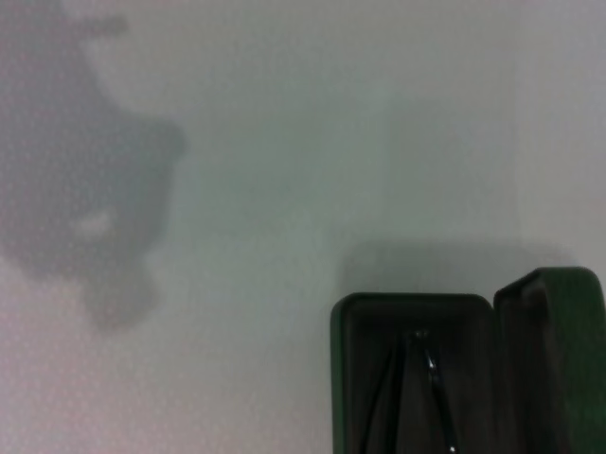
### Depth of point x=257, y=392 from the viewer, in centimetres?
Roughly 21.5 centimetres.

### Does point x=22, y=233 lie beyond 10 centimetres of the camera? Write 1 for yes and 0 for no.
1

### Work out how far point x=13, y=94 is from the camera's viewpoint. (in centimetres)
21.6 centimetres or so.

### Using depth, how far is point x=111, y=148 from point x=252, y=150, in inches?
2.1 inches

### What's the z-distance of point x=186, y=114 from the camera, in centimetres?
The depth is 22.9 centimetres.

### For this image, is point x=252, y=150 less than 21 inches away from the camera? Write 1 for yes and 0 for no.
1

